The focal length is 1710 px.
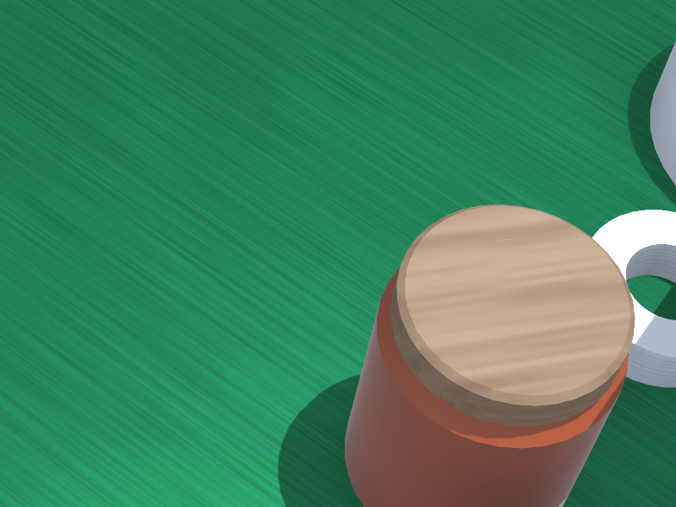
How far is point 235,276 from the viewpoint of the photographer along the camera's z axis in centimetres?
59.0

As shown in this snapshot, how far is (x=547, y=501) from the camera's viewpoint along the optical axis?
1.681 ft

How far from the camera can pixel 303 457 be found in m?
0.552

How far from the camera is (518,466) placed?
0.483 m

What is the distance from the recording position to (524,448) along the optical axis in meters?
0.474

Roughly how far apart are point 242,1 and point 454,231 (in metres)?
0.211

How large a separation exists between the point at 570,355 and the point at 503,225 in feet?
0.151

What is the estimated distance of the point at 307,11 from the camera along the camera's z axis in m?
0.668

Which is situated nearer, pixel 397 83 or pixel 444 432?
pixel 444 432

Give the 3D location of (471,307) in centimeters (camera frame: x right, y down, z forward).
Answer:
(3.7, 1.5, 47.5)

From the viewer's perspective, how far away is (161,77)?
0.639 metres

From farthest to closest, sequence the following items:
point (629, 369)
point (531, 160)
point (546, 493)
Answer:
point (531, 160) > point (629, 369) > point (546, 493)

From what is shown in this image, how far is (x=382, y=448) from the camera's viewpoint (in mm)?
507

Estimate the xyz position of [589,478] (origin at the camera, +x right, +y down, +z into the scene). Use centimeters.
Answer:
(8.2, 7.4, 56.1)

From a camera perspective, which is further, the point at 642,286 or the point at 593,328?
the point at 642,286

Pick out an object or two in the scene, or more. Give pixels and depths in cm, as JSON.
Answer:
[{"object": "jar", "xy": [489, 364], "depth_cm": 46.5}]

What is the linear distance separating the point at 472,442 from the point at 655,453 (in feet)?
0.389

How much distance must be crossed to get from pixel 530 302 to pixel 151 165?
187mm
